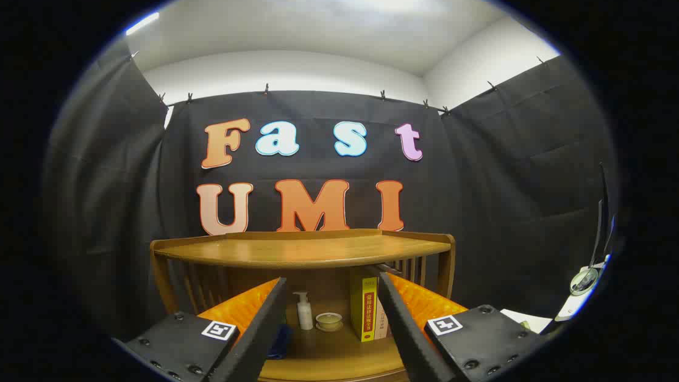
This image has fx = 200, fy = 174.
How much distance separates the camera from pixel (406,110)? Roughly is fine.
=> 128 cm
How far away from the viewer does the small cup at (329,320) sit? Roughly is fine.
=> 55 cm
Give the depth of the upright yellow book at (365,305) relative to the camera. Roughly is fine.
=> 48 cm
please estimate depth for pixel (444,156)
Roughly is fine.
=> 127 cm
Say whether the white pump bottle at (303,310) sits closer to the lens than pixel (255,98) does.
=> yes
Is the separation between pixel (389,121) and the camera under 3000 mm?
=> yes
